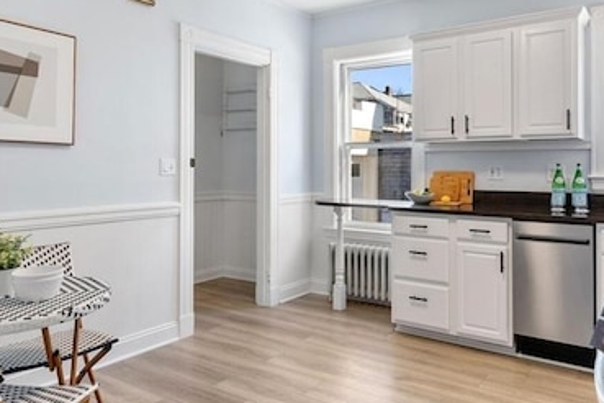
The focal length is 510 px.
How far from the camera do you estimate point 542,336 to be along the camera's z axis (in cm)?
305

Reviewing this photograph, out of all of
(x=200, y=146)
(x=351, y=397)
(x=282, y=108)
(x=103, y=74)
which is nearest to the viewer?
(x=351, y=397)

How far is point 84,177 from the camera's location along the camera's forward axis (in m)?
3.15

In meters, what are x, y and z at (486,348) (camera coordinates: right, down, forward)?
(1.24, 0.98, 3.28)

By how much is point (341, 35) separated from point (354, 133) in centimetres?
91

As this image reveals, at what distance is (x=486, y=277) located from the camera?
3.21m

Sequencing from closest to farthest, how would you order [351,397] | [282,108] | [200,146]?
[351,397]
[282,108]
[200,146]

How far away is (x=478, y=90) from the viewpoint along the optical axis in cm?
353

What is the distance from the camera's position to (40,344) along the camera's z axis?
246 centimetres

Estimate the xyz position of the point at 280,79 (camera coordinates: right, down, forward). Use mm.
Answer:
(-174, -1083, 4532)

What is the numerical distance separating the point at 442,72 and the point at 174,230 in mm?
2263

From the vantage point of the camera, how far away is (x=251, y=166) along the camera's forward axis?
575 cm

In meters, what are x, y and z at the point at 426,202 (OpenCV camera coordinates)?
(0.97, 0.01, 3.84)

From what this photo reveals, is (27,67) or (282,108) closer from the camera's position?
(27,67)

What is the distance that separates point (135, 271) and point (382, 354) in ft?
5.59

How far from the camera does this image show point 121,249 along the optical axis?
11.0 feet

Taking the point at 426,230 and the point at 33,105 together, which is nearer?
the point at 33,105

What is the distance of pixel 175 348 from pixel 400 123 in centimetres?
261

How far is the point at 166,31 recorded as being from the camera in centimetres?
357

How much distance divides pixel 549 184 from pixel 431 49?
1325mm

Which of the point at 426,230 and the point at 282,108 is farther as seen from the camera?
the point at 282,108

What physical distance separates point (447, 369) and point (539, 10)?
2.61 metres

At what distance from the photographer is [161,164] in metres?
3.58
